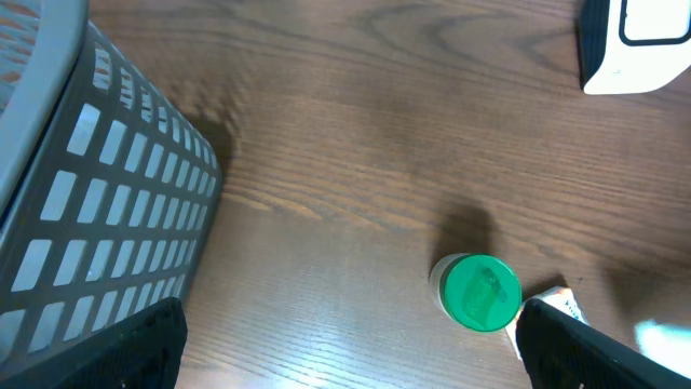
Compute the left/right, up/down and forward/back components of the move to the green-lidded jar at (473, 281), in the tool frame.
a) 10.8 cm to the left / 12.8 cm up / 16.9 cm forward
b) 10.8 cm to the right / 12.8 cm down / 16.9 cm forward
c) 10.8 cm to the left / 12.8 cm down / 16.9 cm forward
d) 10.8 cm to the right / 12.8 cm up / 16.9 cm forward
b) 10.8 cm to the right / 12.8 cm down / 16.9 cm forward
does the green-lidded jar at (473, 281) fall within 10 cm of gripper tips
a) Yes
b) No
b) No
